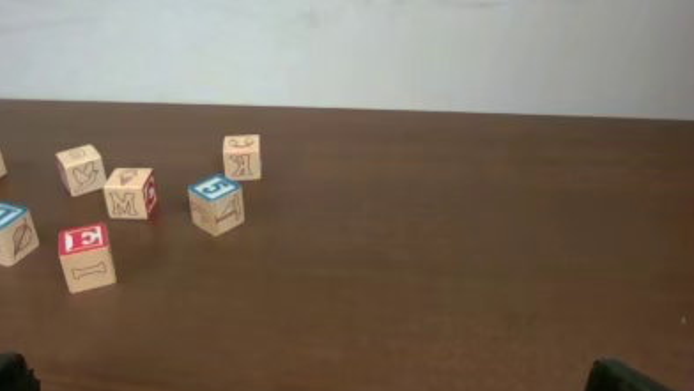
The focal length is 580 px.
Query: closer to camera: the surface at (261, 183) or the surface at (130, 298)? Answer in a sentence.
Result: The surface at (130, 298) is nearer the lens.
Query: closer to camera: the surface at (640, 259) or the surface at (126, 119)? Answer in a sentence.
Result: The surface at (640, 259) is nearer the lens.
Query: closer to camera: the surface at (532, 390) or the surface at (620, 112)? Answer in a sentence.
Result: The surface at (532, 390) is nearer the lens.
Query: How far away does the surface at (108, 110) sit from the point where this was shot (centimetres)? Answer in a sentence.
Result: I'd say 61.4 cm.
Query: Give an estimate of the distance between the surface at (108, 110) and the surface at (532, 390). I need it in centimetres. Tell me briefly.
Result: ~51.0 cm
